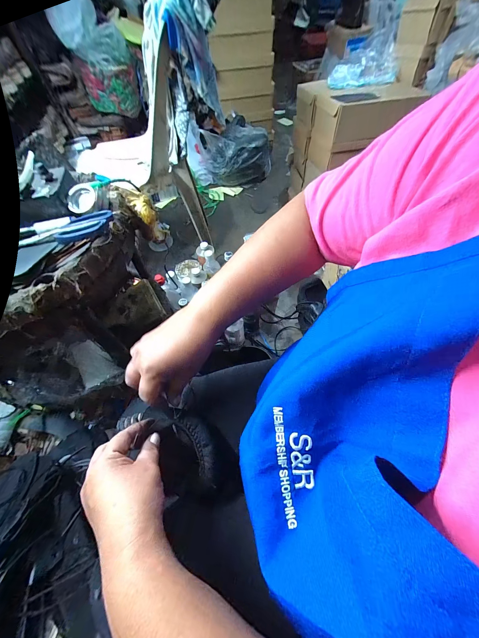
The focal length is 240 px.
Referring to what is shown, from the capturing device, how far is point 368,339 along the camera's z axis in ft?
0.488

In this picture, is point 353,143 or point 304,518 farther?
point 353,143

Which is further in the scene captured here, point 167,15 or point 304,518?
point 167,15

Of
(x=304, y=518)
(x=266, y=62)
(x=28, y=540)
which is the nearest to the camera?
(x=304, y=518)

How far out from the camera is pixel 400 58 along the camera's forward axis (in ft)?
2.841

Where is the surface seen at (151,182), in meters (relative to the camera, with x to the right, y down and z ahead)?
(-0.286, -0.442, 0.775)

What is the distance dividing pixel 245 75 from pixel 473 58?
1089mm

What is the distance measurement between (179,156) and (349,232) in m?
0.808

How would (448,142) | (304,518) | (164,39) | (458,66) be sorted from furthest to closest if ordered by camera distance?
1. (458,66)
2. (164,39)
3. (304,518)
4. (448,142)

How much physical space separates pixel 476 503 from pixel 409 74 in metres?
1.299

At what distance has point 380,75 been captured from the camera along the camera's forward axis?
0.906 meters

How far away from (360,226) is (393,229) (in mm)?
57

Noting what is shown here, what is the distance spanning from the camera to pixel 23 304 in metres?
0.296

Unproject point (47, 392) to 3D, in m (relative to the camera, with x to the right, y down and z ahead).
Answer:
(-0.361, 0.138, 0.451)

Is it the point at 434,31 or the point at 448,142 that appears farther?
the point at 434,31

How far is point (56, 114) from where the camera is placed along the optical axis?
1.169 m

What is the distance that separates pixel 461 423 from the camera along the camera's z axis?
13.1 centimetres

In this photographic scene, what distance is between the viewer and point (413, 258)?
0.158 m

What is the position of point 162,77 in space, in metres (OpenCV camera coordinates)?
(-0.204, -0.644, 0.637)

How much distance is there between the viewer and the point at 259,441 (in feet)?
0.587

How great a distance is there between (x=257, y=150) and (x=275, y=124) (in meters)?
0.723

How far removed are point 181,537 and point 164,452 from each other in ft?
0.311

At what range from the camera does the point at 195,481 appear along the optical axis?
32.0 cm
